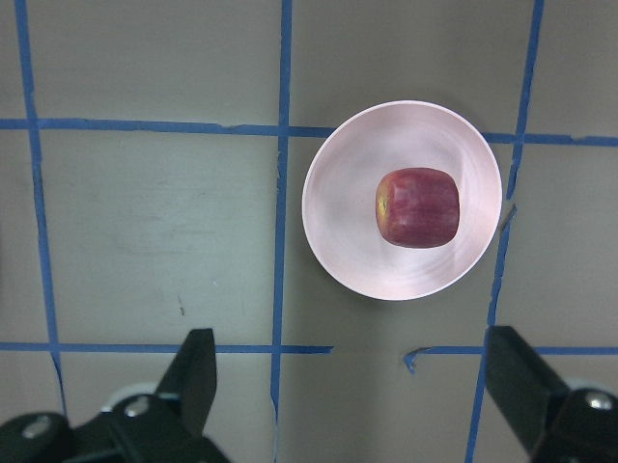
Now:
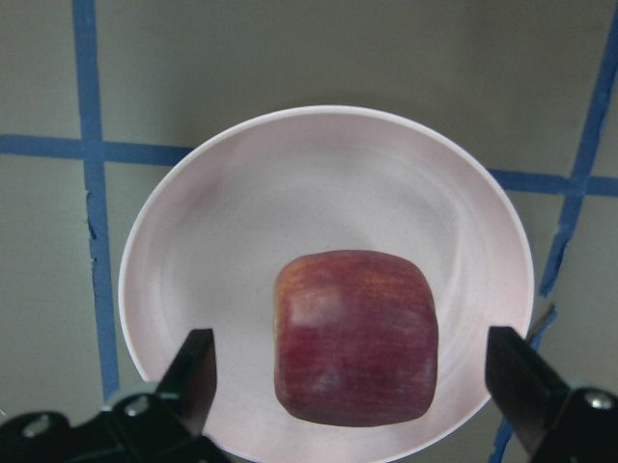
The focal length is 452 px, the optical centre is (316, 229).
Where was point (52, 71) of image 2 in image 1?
[267, 94]
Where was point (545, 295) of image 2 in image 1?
[509, 199]
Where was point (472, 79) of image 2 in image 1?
[463, 89]
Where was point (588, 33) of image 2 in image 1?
[515, 66]
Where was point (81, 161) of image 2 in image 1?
[277, 136]
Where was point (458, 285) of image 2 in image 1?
[464, 193]
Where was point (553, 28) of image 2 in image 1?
[499, 64]
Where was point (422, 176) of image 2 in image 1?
[443, 135]
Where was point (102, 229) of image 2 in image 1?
[283, 172]
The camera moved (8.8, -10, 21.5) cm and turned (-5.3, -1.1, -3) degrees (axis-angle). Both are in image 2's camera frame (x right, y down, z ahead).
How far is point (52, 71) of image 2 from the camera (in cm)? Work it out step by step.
Match in image 1: (267, 94)
Lens distortion: small
Without the rotation = (267, 94) rotated by (5.3, 1.1, 3) degrees = (283, 45)
Disparity in x = 283 - 52 = 231 px
Pixels from centre = 283 - 316 = -33 px
Depth = (focal length * move right - pixels from centre * move ahead) / disparity = (452 * 8.8 - (-33) * 21.5) / 231 = (3977.6 - (-709.5)) / 231 = 4687.1 / 231 = 20.3 cm
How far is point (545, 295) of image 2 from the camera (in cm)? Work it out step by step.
Match in image 1: (509, 199)
Lens distortion: small
Without the rotation = (509, 199) rotated by (5.3, 1.1, 3) degrees = (524, 167)
Disparity in y = 167 - 295 = -128 px
Pixels from centre = 167 - 229 = -62 px
Depth = (focal length * move down - pixels from centre * move ahead) / disparity = (452 * (-10) - (-62) * 21.5) / (-128) = (-4520 - (-1333)) / (-128) = -3187 / (-128) = 24.9 cm
